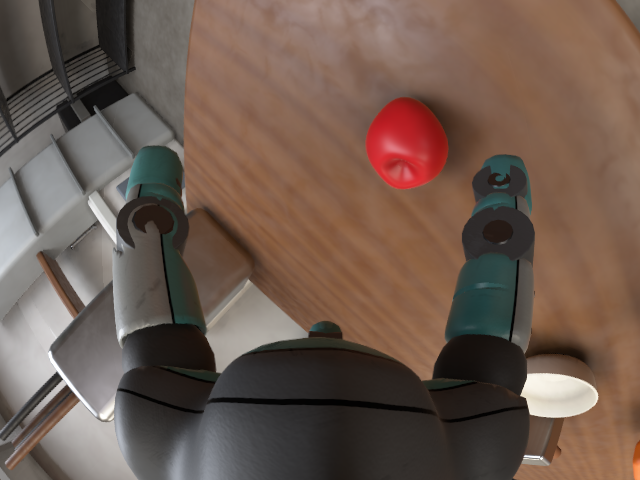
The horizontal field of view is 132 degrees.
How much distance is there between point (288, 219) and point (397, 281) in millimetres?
182

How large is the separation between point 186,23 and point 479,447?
196.0 cm

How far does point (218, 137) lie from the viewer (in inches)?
14.99

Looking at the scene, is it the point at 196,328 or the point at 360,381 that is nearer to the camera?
the point at 360,381

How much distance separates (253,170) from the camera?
0.384m

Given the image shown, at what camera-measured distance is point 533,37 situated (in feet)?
0.342

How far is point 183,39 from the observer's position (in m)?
1.290

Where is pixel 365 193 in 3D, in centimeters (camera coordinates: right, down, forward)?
(4.8, -4.9, 28.9)

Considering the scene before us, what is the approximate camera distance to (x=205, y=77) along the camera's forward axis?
0.307 m

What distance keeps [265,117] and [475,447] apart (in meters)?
0.333

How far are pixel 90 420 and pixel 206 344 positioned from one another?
9.431 ft

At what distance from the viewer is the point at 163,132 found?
2010 mm

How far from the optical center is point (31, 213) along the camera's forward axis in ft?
4.263

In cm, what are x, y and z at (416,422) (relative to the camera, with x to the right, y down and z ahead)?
(1.2, 2.3, 2.8)

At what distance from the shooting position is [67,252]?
1.882 meters

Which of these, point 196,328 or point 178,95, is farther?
point 178,95

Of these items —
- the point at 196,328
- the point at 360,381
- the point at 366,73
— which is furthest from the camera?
the point at 366,73

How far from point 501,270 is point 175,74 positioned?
2.220 meters

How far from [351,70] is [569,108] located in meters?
0.173

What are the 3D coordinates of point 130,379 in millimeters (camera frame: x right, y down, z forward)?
(-38, 28, 42)

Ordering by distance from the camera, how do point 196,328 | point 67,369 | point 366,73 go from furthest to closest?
point 67,369 → point 366,73 → point 196,328

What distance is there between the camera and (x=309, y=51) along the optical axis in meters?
0.210

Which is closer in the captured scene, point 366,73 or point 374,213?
point 366,73
